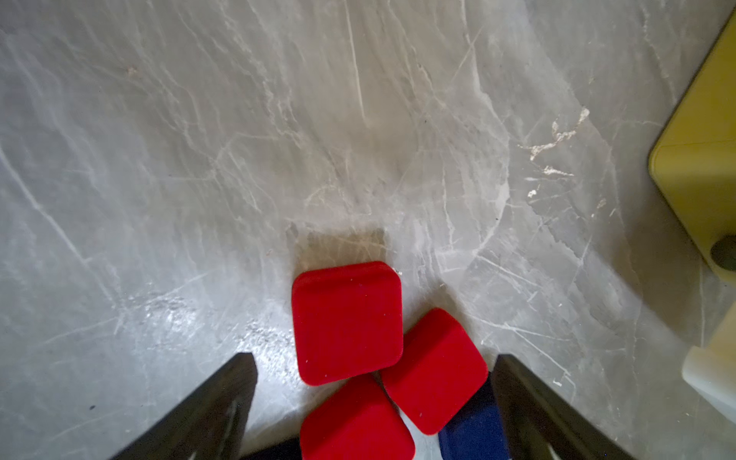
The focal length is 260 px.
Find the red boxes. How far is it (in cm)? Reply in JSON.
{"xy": [345, 322], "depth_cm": 13.5}
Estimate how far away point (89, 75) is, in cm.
10.8
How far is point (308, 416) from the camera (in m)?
0.156
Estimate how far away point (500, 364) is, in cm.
9.2
